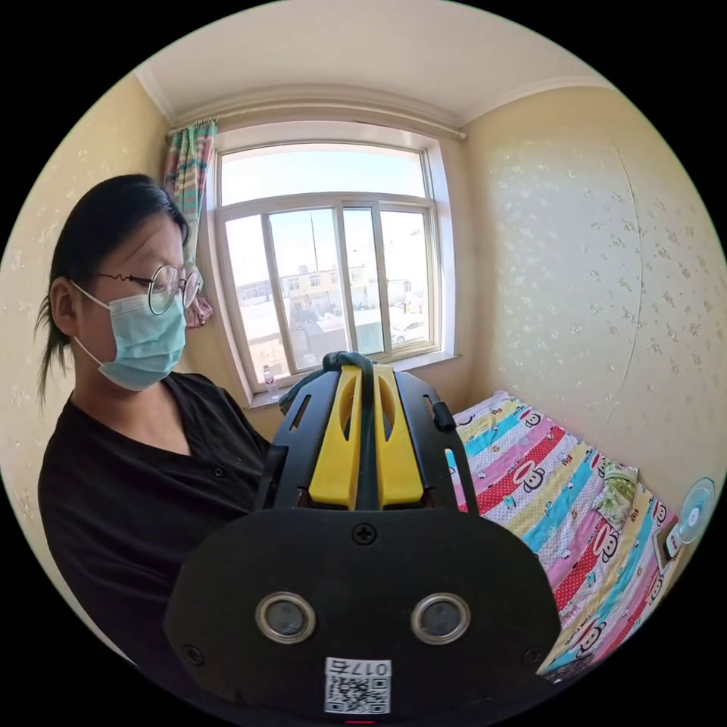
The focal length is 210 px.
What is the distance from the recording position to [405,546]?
41 millimetres

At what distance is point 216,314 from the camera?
1030 mm

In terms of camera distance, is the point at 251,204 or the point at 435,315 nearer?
the point at 251,204

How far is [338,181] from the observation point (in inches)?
47.99

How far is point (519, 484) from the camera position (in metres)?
1.008

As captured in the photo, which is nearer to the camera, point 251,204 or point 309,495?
point 309,495

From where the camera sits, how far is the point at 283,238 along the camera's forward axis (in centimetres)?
123.6

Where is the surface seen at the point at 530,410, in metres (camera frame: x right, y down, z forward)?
(1.508, 0.343, 1.551)

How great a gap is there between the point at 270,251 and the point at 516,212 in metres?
1.982

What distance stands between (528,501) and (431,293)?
1.881 metres

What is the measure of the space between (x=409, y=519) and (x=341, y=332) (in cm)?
163.7

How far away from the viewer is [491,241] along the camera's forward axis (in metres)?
1.547

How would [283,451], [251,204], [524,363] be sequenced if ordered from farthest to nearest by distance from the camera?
1. [524,363]
2. [251,204]
3. [283,451]

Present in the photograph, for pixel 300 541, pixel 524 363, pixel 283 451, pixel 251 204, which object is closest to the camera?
pixel 300 541

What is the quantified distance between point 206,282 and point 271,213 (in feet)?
2.157

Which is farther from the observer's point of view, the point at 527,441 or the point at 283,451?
the point at 527,441

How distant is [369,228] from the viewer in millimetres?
1463

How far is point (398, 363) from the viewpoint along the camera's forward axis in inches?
69.73

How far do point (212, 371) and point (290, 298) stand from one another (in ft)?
2.362

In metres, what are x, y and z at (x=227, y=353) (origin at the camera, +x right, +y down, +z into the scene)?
(-0.835, -0.115, 1.139)

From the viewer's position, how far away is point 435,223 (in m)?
1.643

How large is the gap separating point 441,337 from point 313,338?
126.3 centimetres

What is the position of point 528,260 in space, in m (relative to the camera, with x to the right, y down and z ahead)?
(1.353, -0.916, 1.276)
